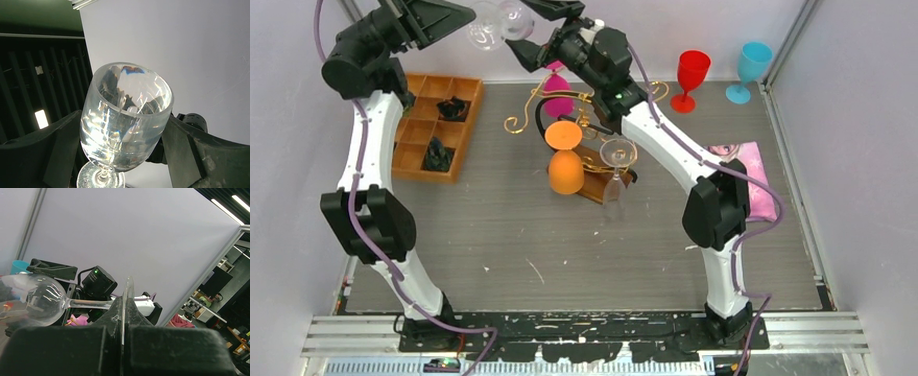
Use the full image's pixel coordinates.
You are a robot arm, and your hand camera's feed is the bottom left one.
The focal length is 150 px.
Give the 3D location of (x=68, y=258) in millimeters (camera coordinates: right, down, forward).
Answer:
(-336, -139, 901)

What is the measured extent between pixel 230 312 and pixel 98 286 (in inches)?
211.07

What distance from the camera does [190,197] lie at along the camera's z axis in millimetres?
801

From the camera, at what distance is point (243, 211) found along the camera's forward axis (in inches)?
127.92

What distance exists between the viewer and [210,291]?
3.640 feet

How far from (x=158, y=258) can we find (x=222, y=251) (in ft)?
1.29

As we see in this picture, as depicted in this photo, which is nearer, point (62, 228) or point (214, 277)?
point (62, 228)

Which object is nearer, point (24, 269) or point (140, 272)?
point (24, 269)

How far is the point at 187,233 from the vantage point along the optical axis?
876 millimetres

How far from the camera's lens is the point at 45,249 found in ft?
2.86

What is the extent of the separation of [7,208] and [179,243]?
0.85 m

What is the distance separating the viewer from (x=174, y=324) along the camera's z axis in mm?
1140

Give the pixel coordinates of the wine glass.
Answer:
[37,301]

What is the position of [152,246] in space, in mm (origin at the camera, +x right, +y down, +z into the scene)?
(158, -211, 897)

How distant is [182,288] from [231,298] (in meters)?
4.42

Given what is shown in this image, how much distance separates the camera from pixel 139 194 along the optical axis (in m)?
0.79

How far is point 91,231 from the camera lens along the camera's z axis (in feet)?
2.77

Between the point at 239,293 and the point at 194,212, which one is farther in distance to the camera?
the point at 239,293
